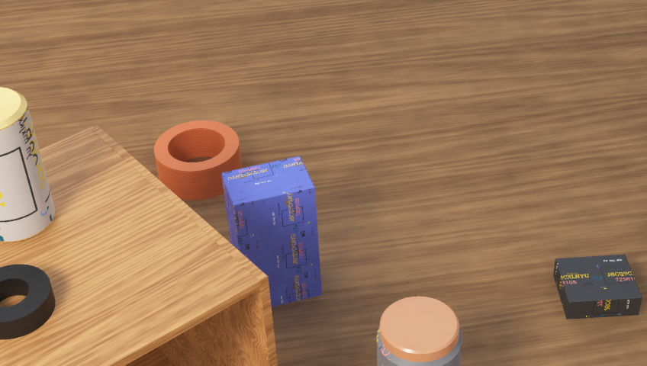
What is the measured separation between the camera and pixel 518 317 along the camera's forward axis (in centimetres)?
119.9

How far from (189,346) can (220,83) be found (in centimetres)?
60.8

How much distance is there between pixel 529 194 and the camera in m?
1.368

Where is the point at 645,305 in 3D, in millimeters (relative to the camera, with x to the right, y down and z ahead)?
(364, 139, 1205)

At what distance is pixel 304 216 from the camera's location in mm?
1160

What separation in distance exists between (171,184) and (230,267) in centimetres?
52.5

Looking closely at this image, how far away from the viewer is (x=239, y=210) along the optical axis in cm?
112.8

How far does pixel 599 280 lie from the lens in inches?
47.18

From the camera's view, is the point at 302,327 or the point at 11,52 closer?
the point at 302,327

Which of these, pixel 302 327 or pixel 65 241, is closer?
pixel 65 241

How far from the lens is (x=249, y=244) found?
116.1 centimetres

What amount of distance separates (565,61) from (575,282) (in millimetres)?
514

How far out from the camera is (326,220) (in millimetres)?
1345

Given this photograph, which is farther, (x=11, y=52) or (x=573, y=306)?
(x=11, y=52)

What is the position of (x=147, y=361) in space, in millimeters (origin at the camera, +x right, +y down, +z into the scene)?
(-192, 195, 1161)

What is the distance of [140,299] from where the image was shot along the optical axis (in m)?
0.855

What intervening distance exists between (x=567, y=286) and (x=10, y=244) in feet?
2.012

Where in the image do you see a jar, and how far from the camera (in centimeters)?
(419, 334), 98.2 centimeters
